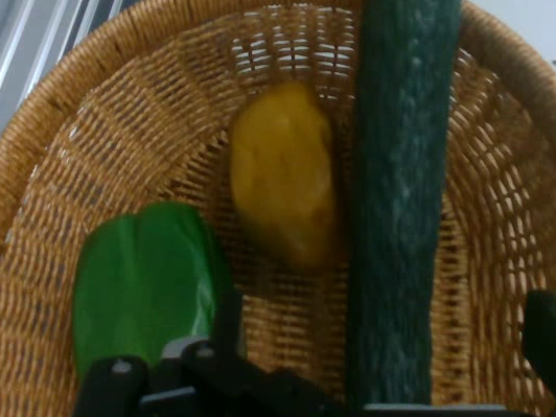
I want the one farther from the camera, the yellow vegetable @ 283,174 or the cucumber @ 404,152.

yellow vegetable

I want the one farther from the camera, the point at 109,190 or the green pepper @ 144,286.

point at 109,190

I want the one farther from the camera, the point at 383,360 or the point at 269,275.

point at 269,275

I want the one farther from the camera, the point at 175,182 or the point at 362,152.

point at 175,182

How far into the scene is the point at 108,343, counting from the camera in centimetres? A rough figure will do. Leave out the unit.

25

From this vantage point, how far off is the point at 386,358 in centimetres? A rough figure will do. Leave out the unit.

24

